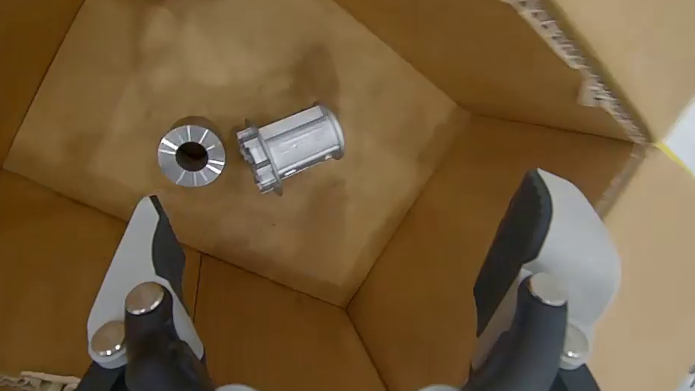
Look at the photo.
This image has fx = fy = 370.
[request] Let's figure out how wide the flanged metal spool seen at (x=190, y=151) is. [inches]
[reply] 1.5
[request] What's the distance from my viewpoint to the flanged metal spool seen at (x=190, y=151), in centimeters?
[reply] 23.6
